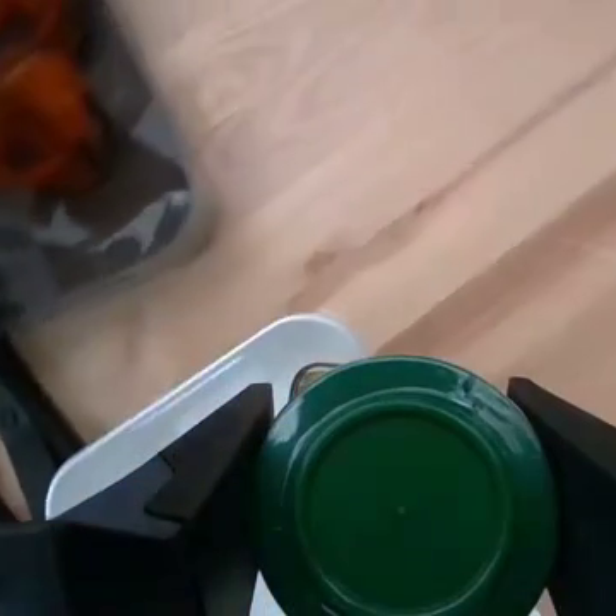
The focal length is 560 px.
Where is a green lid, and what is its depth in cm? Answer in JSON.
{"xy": [408, 515], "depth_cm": 7.9}
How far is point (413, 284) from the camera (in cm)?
28.6
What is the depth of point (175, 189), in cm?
28.8
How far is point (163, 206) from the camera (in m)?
0.288
